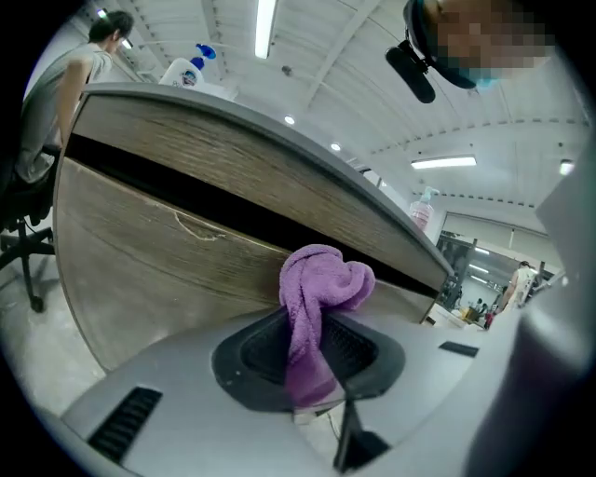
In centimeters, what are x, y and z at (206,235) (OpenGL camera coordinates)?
(-7.7, 0.1, -10.4)

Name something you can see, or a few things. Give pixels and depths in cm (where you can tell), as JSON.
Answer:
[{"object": "seated person", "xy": [57, 102]}, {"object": "cloth", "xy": [321, 290], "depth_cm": 9.4}, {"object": "wood-grain cabinet doors", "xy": [157, 252]}]

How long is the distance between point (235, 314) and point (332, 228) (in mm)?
132

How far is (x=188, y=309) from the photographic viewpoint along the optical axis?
11.3 cm

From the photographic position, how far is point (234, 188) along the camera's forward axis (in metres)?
0.099

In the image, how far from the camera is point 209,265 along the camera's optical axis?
110 mm

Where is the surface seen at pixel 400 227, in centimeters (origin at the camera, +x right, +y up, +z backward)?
(13.0, 1.0, -15.8)

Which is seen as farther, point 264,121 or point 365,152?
point 365,152

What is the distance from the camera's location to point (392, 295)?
175 millimetres

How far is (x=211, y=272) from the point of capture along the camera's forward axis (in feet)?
0.367

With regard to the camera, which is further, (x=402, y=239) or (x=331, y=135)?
(x=331, y=135)

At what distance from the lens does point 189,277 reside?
0.350ft

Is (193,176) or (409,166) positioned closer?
(193,176)

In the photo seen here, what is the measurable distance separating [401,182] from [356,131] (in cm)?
197.2

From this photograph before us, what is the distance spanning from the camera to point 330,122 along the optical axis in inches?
97.00

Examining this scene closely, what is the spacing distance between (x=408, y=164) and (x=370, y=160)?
0.893 meters

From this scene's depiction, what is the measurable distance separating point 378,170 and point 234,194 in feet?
13.064

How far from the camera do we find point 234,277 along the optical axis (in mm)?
119
